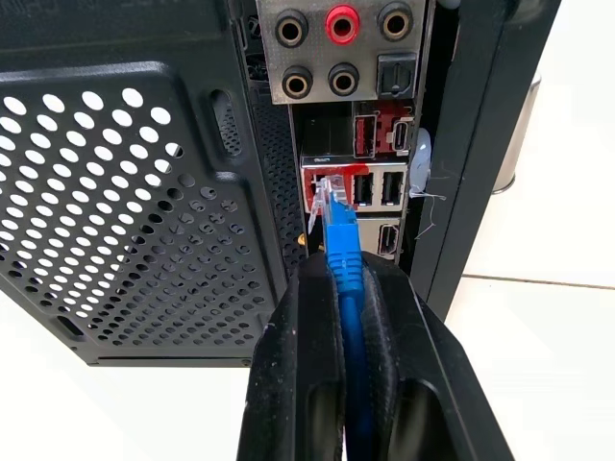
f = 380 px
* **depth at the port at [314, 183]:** 0.111 metres
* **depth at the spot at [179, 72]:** 0.088 metres
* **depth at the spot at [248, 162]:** 0.106 metres
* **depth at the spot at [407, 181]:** 0.107 metres
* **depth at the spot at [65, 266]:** 0.141 metres
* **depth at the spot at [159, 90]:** 0.090 metres
